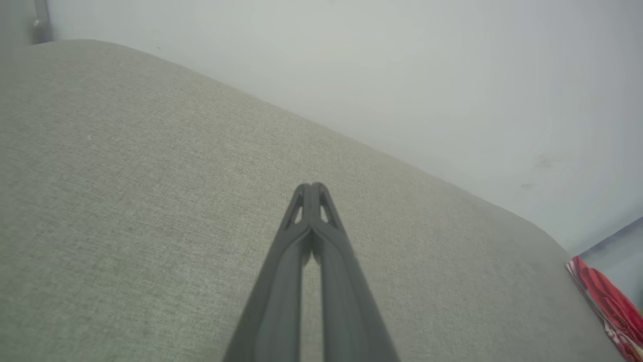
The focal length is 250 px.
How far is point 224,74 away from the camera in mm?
618

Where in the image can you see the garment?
[610, 304]

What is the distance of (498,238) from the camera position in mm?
405

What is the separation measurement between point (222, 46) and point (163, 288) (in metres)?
0.58

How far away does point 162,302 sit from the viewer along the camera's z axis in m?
0.15

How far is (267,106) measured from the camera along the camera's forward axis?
0.43 meters

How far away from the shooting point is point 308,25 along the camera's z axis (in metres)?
0.54

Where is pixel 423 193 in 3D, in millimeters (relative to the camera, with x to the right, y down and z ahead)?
(171, 34, 412)

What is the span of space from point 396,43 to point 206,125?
0.47 m

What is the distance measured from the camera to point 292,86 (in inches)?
24.66

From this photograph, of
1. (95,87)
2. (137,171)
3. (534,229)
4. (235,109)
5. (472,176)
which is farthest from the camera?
(472,176)

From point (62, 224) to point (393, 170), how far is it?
414 mm

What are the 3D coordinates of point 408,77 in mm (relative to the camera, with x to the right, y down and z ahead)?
(213, -235, 597)

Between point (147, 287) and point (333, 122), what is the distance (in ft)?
1.91

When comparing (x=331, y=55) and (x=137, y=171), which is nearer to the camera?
(x=137, y=171)

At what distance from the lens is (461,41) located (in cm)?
54.6

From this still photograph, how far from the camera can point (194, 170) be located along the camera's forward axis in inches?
9.39

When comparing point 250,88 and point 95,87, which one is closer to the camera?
point 95,87
